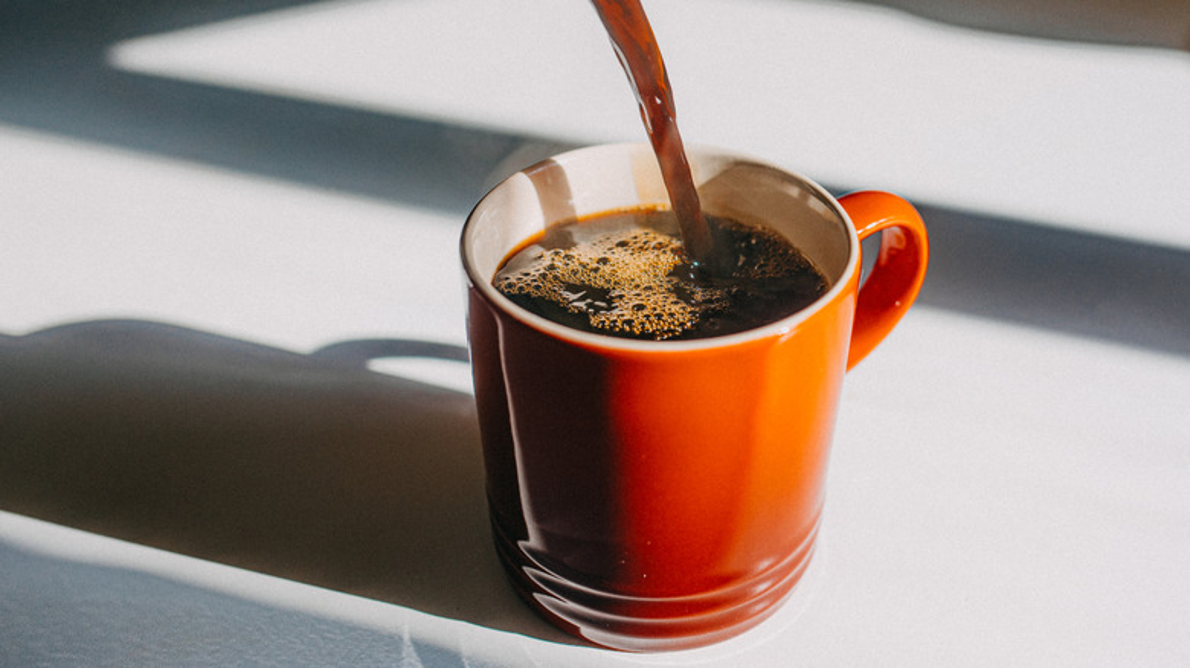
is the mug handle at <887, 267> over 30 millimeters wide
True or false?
false
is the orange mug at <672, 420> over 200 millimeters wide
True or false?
false
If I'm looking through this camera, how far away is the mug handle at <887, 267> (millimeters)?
393 millimeters
